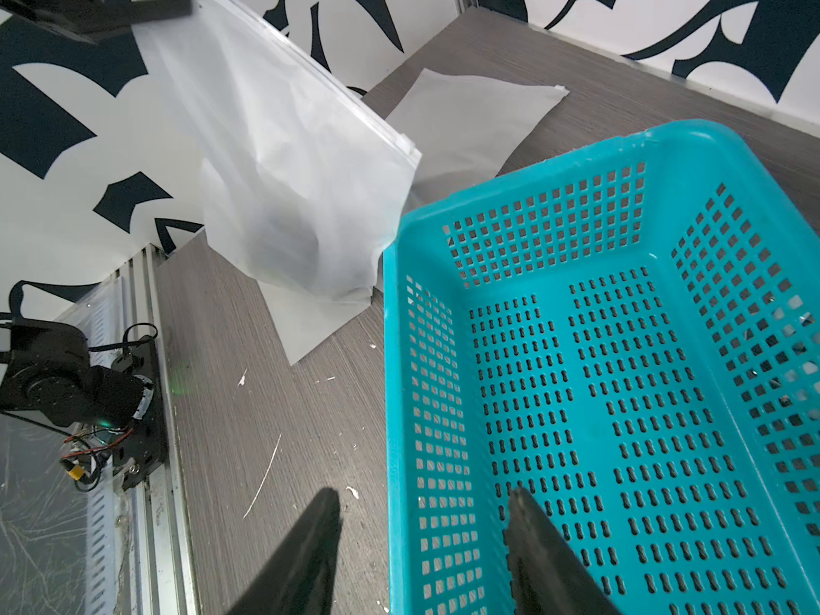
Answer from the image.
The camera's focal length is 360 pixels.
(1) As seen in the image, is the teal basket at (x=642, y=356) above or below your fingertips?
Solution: above
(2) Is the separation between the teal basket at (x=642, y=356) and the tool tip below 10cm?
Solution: no
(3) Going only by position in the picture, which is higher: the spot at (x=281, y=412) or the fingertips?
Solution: the spot at (x=281, y=412)
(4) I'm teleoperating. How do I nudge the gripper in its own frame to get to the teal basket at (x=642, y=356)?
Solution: right 17.4cm, then down 8.3cm, then forward 18.5cm
